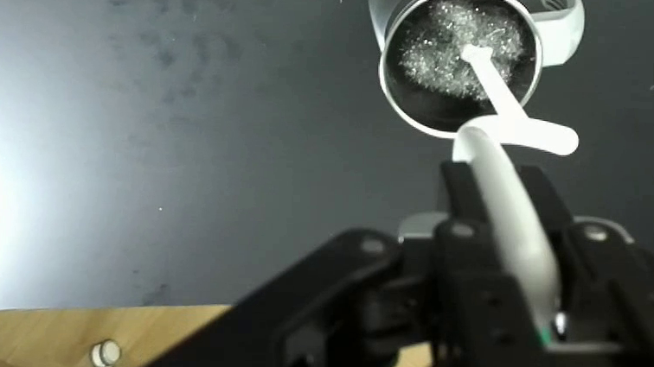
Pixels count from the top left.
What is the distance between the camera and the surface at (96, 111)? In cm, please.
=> I'd say 60.8 centimetres.
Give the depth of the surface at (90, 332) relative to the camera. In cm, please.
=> It's roughly 177.7 centimetres from the lens.
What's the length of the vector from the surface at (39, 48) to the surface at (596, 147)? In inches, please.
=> ~20.6 inches
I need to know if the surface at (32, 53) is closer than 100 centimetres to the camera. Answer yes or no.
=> Yes
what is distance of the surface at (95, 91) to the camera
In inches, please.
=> 23.5 inches from the camera.
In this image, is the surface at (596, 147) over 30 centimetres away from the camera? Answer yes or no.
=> Yes
